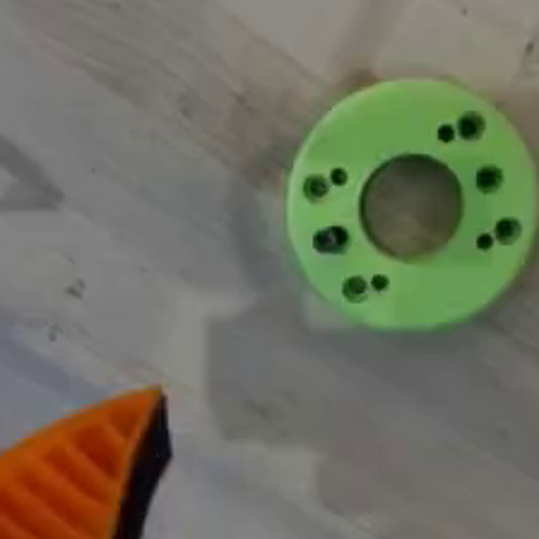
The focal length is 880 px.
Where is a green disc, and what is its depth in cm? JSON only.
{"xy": [415, 116], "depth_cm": 30.0}
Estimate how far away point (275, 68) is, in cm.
31.6
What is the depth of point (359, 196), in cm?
31.0
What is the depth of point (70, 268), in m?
0.34
